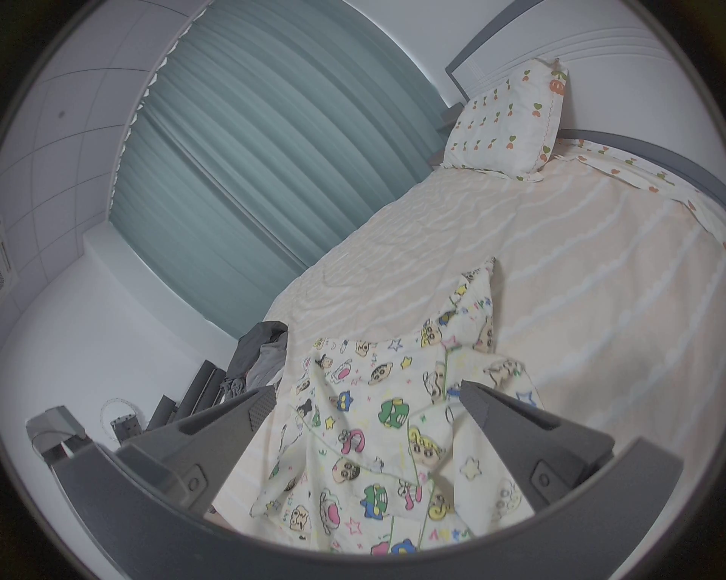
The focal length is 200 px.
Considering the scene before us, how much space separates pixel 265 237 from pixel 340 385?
1.588 m

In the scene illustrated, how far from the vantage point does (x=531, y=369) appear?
171 millimetres

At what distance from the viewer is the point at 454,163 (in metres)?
0.760

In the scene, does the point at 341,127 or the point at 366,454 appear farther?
the point at 341,127

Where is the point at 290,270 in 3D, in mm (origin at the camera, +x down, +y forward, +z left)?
(-189, 1782, 677)

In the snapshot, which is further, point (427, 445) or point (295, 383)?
point (295, 383)

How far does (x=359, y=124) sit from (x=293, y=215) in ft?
2.796

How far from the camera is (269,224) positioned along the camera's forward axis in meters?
1.512

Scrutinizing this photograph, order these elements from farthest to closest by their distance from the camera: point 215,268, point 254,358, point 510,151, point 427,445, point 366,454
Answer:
1. point 215,268
2. point 254,358
3. point 510,151
4. point 366,454
5. point 427,445

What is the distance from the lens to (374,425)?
26.3cm

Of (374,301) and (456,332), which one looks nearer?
(456,332)

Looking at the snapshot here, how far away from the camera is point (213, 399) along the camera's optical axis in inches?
68.64

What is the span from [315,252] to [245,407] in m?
1.695

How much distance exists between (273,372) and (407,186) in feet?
4.779

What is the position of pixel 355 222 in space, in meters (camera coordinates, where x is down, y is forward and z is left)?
(-0.545, 1.521, 0.056)

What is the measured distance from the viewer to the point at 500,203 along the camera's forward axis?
0.397 metres

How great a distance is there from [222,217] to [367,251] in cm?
151.3

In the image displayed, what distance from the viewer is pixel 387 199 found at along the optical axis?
1.415 meters

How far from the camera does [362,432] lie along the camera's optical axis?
10.50 inches

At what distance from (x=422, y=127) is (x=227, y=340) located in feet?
10.347

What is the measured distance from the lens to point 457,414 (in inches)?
5.98

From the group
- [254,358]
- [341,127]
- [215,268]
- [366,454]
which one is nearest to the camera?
[366,454]

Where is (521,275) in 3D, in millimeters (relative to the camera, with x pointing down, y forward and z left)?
(-22, 252, -249)
